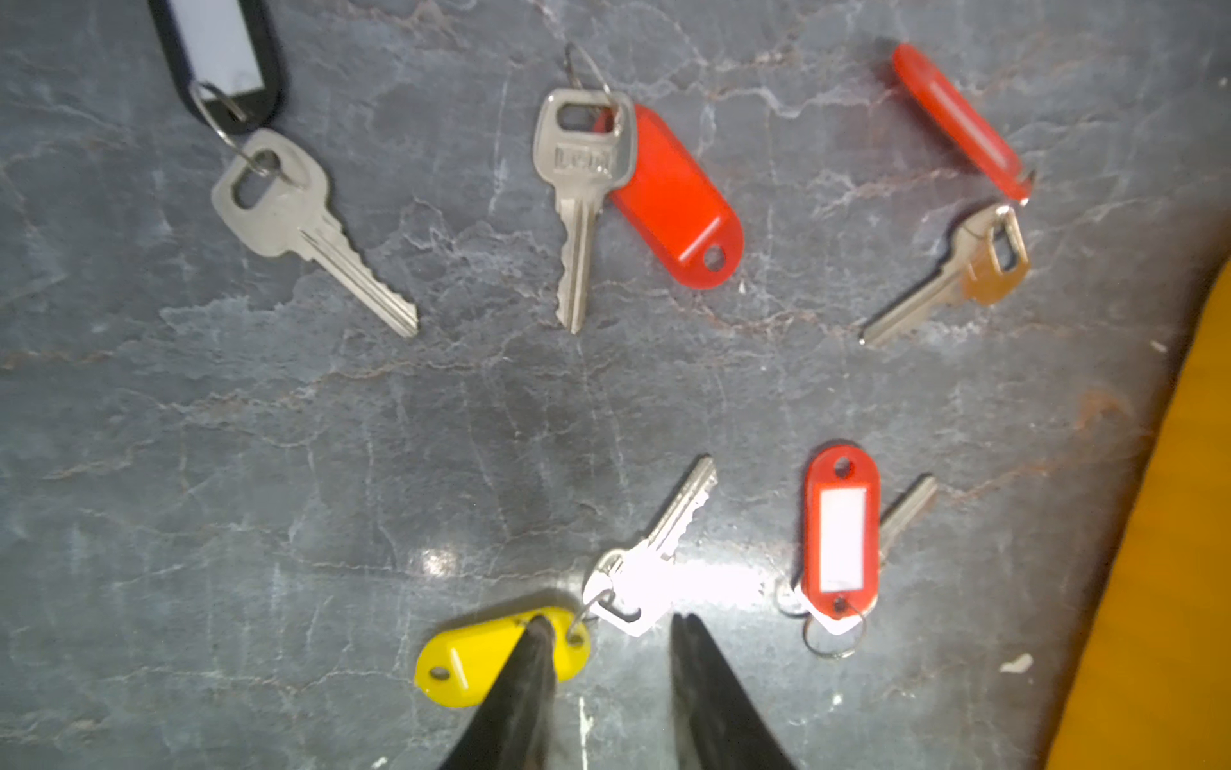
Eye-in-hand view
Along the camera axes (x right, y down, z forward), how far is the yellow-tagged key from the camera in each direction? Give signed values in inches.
(-1.6, 2.7, 4.6)
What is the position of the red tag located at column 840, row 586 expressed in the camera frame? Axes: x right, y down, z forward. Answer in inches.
(2.7, 2.2, 5.1)
